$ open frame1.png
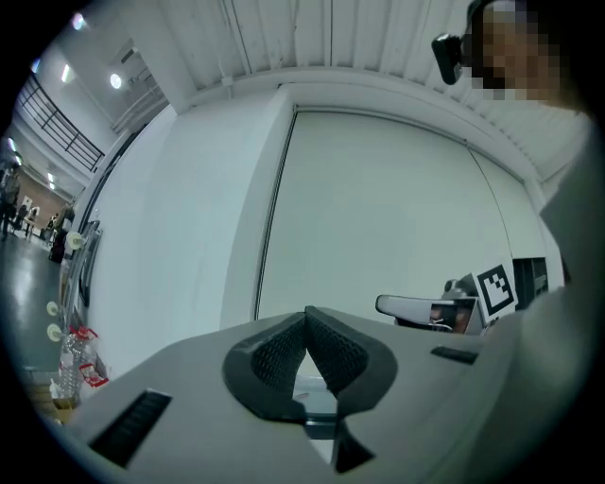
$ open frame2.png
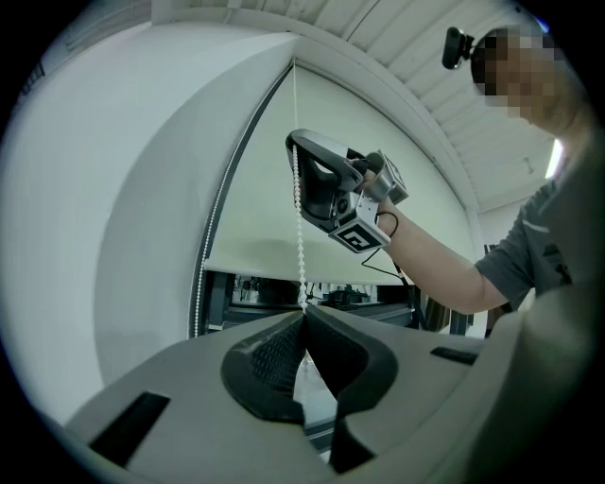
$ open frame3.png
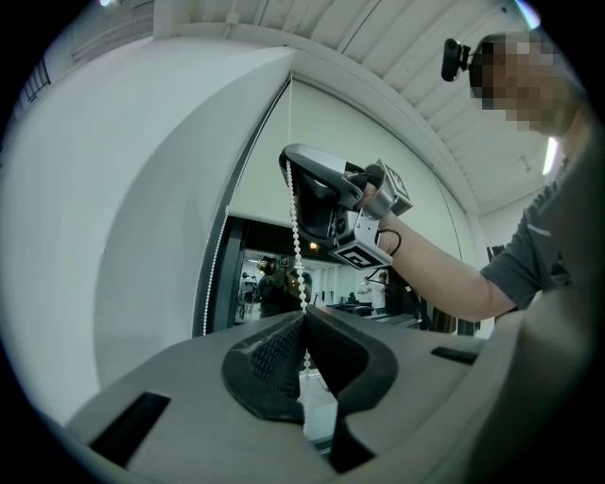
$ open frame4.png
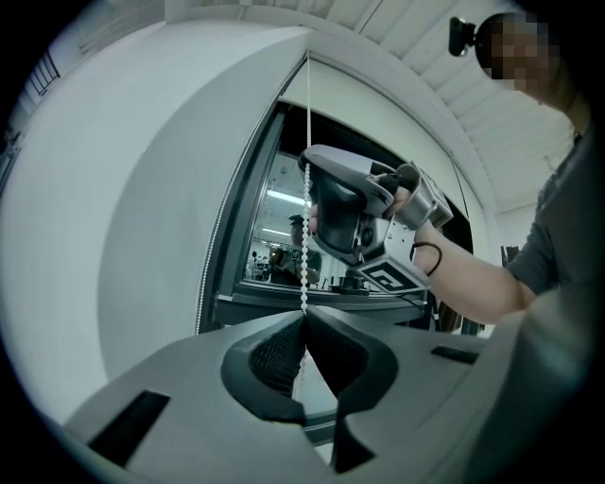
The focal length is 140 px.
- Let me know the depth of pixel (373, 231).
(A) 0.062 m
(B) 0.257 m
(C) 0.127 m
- (C) 0.127 m
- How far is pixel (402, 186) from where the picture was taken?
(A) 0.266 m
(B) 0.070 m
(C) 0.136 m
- (C) 0.136 m
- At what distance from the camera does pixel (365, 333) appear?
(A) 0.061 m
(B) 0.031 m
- (A) 0.061 m
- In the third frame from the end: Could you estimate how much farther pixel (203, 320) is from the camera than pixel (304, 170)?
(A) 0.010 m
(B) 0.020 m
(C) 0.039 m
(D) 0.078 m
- (C) 0.039 m
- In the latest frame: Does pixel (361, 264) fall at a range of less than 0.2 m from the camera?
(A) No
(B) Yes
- (B) Yes
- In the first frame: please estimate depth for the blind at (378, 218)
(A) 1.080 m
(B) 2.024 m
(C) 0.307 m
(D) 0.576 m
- (D) 0.576 m
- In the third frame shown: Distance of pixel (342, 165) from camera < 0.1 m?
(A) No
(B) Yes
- (A) No
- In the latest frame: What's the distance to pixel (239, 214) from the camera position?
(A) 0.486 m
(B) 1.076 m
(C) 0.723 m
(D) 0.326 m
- (D) 0.326 m
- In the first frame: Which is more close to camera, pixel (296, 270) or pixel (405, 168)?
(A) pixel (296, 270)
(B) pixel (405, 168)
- (A) pixel (296, 270)
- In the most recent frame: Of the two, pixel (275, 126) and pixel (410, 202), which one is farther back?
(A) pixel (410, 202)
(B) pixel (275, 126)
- (B) pixel (275, 126)
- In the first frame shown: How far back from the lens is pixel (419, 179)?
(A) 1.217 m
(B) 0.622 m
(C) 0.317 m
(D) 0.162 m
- (B) 0.622 m
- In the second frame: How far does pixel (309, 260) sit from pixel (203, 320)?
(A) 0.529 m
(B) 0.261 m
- (B) 0.261 m
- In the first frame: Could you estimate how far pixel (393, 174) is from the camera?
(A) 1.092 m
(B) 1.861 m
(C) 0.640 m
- (C) 0.640 m
